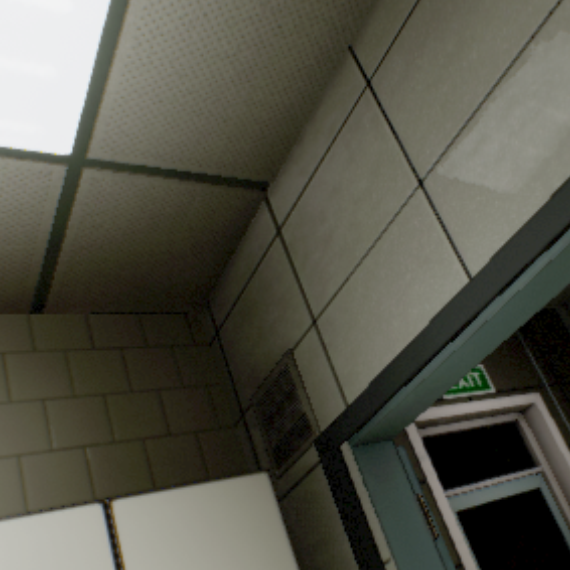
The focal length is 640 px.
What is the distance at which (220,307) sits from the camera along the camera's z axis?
3471mm

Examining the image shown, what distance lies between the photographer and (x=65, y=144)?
8.33 ft

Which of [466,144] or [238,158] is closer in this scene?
[466,144]

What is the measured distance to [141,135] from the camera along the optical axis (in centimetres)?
259

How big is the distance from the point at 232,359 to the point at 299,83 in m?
1.42

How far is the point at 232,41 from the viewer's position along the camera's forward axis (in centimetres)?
236

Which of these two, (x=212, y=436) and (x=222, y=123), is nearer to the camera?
(x=222, y=123)

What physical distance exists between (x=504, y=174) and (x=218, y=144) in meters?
1.29

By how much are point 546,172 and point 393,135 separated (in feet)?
2.27

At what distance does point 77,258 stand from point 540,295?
2.05 m

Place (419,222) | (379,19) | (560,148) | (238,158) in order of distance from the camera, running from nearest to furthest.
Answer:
(560,148) < (419,222) < (379,19) < (238,158)

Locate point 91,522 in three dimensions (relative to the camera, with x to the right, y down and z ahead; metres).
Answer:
(-0.60, 0.77, 2.18)

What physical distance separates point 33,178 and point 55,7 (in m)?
0.70

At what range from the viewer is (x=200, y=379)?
343 cm

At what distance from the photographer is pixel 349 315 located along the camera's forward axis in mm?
2466

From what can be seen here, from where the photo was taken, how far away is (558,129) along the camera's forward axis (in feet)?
5.39

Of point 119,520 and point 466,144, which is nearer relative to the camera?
point 466,144

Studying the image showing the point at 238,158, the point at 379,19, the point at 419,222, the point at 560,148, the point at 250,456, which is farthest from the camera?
the point at 250,456

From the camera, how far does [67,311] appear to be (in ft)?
11.0

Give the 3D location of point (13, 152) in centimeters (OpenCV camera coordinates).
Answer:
(-92, -45, 253)

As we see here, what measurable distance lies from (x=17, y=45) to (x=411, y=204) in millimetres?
1288

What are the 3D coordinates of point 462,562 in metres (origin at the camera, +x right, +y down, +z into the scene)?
(0.97, 1.52, 3.29)

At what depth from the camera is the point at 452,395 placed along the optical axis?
4.06 m
